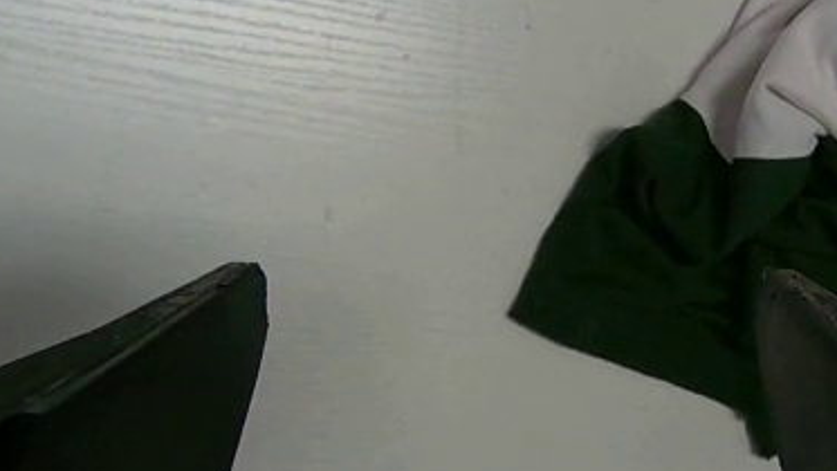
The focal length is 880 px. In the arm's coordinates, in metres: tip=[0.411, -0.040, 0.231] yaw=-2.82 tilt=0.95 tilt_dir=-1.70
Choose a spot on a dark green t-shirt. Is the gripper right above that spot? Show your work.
Dark green t-shirt: pixel (701, 259)
Where the gripper would land: (230, 199)
Offset right in the image ≈ 0.203 m
Offset up in the image ≈ -0.033 m
Image right, in the arm's axes = (cos(yaw), sin(yaw)) = (cos(-2.82), sin(-2.82)) = (-0.949, -0.316)
Image up, in the arm's axes = (-sin(yaw), cos(yaw)) = (0.316, -0.949)
Move = offset right · image right + offset up · image up = 0.203 · (-0.949, -0.316) + (-0.033) · (0.316, -0.949) = (-0.203, -0.033) m
New position = tip + move = (0.411, -0.040) + (-0.203, -0.033) = (0.208, -0.073) m
Length of the move = √((-0.203)² + (-0.033)²) = 0.206 m
Lined up (within 0.02 m)? 0.206 ≥ 0.02, so no
